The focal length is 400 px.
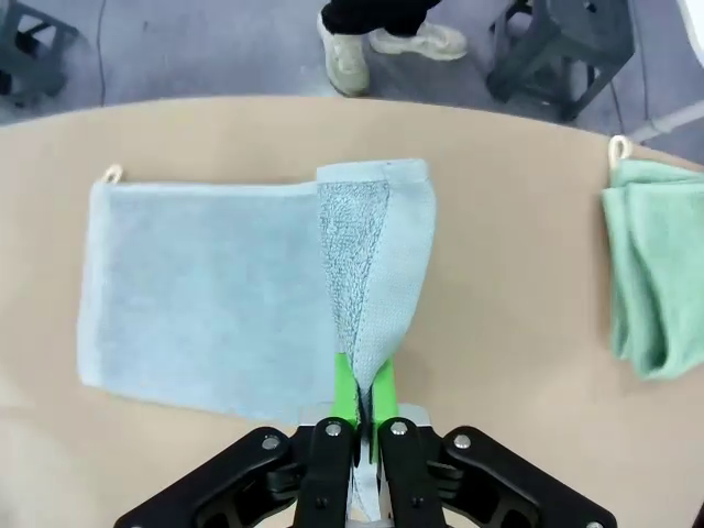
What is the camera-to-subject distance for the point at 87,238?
0.956 ft

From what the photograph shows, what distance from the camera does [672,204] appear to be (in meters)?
0.254

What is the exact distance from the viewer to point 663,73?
1096 mm

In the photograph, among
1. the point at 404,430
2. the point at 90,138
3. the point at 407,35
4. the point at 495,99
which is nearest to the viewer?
the point at 404,430

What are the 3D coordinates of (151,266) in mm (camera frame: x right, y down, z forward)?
(-162, -6, 291)

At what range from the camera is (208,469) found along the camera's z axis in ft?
0.282

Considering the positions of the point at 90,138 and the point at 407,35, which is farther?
the point at 407,35

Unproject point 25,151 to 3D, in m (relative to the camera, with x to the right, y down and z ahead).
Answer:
(-0.332, -0.124, 0.289)

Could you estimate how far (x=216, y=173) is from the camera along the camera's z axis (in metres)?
0.286

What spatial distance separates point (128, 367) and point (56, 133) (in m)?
0.233

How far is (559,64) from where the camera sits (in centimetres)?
104.1

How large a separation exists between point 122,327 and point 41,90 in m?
1.631

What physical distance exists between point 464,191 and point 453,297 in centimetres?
7.8

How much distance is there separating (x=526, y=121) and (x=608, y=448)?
299 mm

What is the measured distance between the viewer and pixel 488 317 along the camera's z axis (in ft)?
0.939

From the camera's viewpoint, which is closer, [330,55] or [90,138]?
[90,138]

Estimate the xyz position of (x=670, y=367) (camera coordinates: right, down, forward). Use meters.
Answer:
(0.262, 0.078, 0.247)

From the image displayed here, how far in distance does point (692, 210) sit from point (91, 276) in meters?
0.526

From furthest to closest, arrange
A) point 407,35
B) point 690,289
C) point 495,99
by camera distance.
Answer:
point 495,99, point 407,35, point 690,289

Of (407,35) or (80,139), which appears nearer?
(80,139)

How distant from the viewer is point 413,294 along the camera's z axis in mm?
130

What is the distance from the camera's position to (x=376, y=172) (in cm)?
12.7

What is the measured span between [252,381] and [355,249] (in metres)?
0.203
